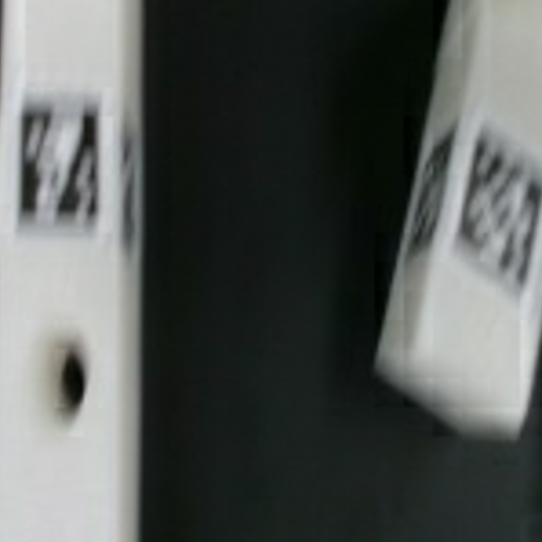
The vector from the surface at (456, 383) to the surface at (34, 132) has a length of 0.114 m.
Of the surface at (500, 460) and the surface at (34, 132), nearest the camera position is the surface at (34, 132).
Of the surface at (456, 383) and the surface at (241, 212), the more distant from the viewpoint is the surface at (241, 212).
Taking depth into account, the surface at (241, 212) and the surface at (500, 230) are 0.074 m apart.
